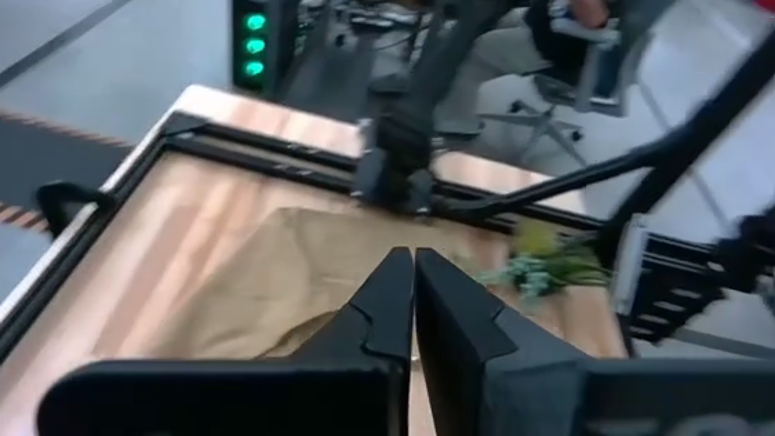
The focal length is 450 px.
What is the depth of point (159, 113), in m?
2.072
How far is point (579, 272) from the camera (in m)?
0.588
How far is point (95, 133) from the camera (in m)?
1.892
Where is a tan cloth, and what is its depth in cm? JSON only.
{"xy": [295, 272], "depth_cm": 58.1}
